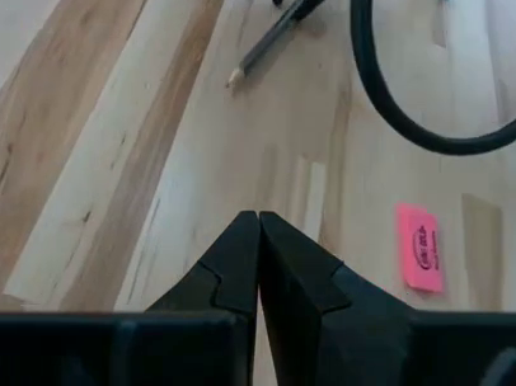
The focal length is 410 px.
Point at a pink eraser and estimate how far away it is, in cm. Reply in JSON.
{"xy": [420, 248], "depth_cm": 22.6}
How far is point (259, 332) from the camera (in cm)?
18.3
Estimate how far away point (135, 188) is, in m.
0.195
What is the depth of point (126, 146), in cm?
20.3
